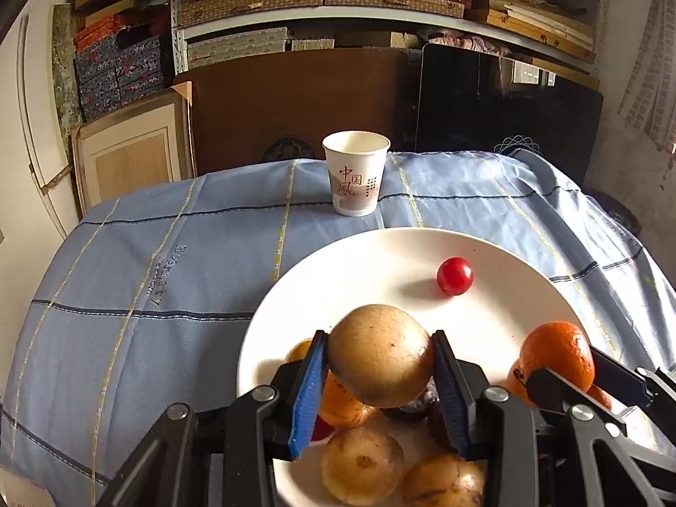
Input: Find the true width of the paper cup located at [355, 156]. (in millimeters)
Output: 58
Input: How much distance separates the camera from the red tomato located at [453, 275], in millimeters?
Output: 235
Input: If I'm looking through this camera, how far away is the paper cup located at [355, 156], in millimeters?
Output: 277
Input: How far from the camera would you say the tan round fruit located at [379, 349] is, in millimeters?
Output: 104
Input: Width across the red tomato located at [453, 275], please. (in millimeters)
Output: 31
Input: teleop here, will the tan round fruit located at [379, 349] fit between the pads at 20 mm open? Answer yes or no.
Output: No
